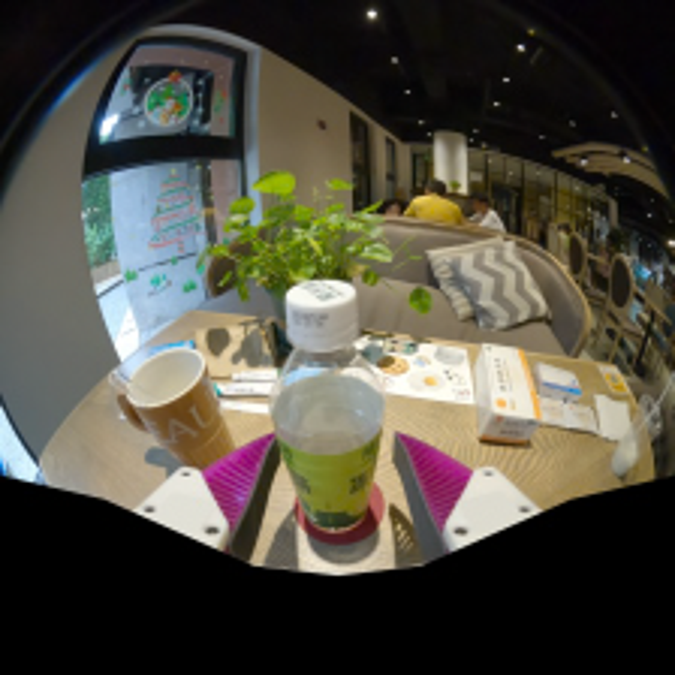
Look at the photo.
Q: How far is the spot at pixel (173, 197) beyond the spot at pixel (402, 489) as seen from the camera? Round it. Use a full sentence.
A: Taking the spot at pixel (402, 489) as the reference, the spot at pixel (173, 197) is farther away by 77cm.
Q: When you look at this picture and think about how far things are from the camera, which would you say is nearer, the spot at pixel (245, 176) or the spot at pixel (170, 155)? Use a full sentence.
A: Of the spot at pixel (170, 155) and the spot at pixel (245, 176), the one nearer the lens is the spot at pixel (170, 155).
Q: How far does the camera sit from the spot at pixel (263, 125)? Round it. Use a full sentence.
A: In this image, the depth of the spot at pixel (263, 125) is roughly 129cm.
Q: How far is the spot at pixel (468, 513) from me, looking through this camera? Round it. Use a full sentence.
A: From the lens, the spot at pixel (468, 513) is about 7cm away.
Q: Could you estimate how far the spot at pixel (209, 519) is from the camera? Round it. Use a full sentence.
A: From the lens, the spot at pixel (209, 519) is about 6cm away.
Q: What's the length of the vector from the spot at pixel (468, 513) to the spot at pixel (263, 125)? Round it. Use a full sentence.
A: From the spot at pixel (468, 513) to the spot at pixel (263, 125) it is 202cm.
